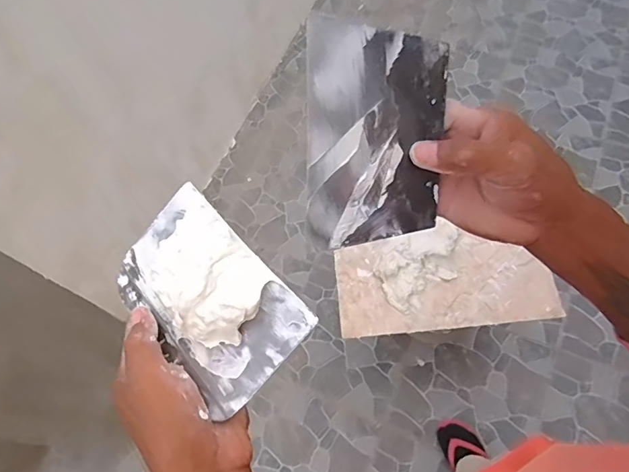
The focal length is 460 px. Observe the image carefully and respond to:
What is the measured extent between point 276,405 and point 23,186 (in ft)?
2.848

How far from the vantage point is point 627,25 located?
1.929 m

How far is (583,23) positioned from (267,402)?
1938 mm

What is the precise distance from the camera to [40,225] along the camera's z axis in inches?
41.75

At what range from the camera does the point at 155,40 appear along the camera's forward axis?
1509 mm

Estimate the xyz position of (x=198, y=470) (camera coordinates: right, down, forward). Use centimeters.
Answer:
(-6.4, 13.0, 25.6)

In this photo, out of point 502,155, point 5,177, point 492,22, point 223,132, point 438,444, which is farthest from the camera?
point 492,22

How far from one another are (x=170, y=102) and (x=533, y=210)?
59.03 inches

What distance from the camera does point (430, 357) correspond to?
1.371 metres

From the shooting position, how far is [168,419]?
25.8 centimetres

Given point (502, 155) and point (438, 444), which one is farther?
point (438, 444)

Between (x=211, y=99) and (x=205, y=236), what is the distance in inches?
60.43

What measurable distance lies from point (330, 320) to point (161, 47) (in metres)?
1.053

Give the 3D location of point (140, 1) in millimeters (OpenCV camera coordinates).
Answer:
(-542, -731, 1437)

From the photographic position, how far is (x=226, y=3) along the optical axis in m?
1.683

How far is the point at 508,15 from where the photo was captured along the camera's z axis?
198.4cm

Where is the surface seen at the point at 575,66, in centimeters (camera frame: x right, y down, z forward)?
(103.1, -67.0, 184.0)

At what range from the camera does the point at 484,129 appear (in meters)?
0.295

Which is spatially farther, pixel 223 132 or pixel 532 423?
pixel 223 132

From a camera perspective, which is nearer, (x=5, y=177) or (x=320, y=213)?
(x=320, y=213)

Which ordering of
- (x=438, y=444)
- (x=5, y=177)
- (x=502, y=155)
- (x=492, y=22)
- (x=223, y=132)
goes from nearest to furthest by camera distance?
1. (x=502, y=155)
2. (x=5, y=177)
3. (x=438, y=444)
4. (x=223, y=132)
5. (x=492, y=22)

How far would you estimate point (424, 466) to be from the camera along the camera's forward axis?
124.6 cm

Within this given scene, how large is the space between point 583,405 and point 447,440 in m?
0.386
